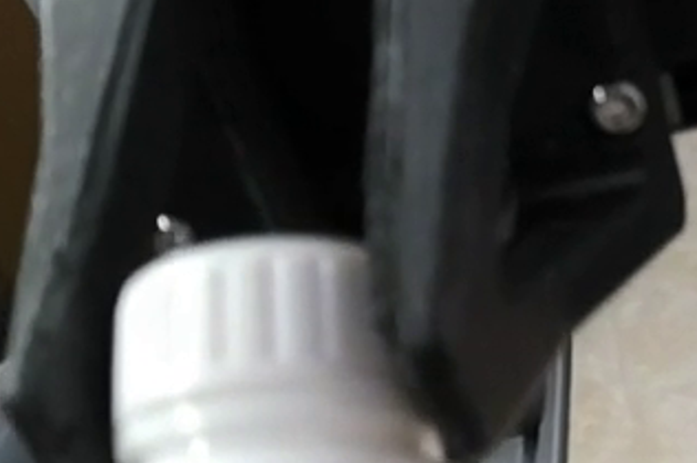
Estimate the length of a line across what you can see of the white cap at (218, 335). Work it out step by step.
Actual span ≈ 2.3 cm
Endpoints: (113, 368), (370, 288)
Span in pixels = √((370 - 113)² + (368 - 288)²) = 269 px
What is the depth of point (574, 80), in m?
0.137
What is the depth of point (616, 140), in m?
0.138
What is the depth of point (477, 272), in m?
0.091
